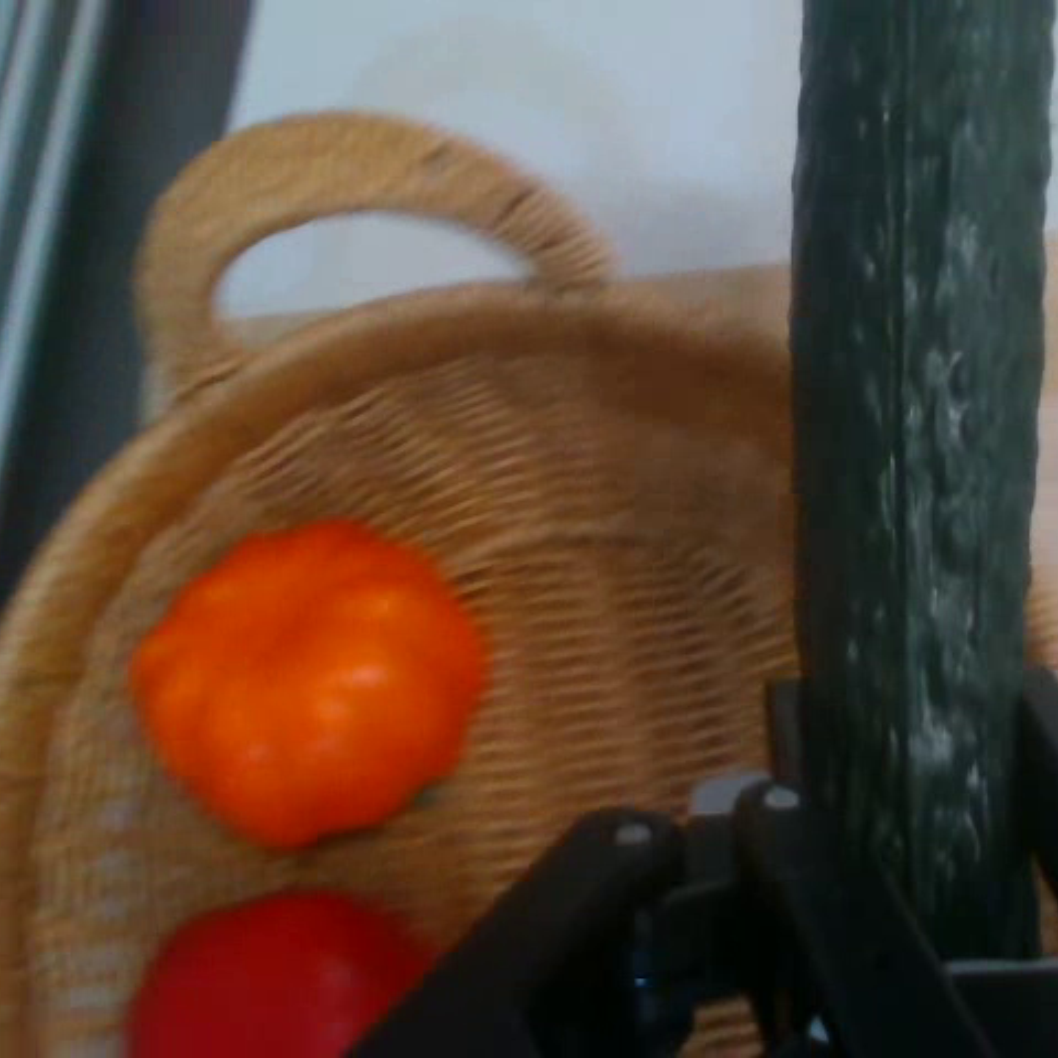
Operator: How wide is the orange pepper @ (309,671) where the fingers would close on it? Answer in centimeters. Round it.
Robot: I'd say 7 cm.
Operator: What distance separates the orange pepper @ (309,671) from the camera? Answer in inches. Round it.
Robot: Estimated at 12 in.
